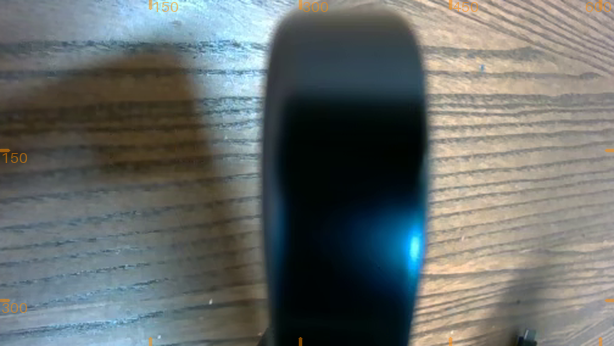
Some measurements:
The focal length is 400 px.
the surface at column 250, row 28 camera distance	0.133 meters
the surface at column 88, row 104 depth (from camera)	0.115 meters
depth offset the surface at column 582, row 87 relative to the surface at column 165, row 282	0.109 meters
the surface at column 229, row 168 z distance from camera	0.138 meters
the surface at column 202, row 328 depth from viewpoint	0.143 meters
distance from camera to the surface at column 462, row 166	0.197 meters
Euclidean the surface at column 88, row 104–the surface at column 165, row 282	0.060 meters
